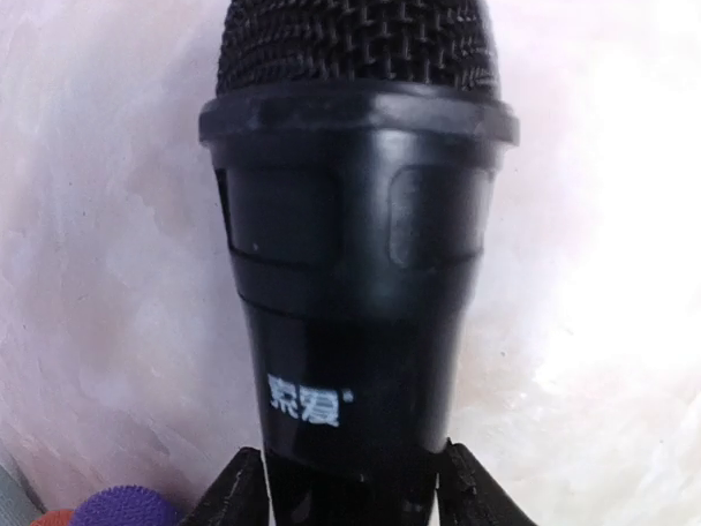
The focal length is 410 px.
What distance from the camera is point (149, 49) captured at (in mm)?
94

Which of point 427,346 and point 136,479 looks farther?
point 136,479

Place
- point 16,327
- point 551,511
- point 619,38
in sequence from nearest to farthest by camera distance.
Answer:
point 619,38 → point 551,511 → point 16,327

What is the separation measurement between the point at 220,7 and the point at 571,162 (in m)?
0.10

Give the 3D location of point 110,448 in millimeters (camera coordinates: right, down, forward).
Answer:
(-90, 69, 123)

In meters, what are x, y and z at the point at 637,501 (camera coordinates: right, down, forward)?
(0.096, 0.080, 0.096)

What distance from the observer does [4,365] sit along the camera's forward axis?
0.13 m

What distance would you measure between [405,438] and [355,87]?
0.06 m

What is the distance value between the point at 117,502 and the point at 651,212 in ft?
0.62

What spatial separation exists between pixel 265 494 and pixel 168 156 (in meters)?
0.09

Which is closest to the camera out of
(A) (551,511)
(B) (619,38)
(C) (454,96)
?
(C) (454,96)

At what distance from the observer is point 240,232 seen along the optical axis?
6.1cm

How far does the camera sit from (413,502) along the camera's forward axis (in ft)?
0.24

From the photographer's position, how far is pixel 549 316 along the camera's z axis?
0.09 m

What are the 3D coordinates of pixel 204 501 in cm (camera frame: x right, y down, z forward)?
(-2.9, 4.7, 6.7)

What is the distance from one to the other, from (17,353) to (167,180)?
108 millimetres

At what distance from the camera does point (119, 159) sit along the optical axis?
0.333 ft

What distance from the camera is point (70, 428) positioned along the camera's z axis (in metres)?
0.13

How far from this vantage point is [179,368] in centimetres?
11.0

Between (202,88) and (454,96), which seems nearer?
(454,96)

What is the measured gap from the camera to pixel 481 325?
94mm

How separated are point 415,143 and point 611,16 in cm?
7.8

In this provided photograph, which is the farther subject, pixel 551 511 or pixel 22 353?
pixel 22 353
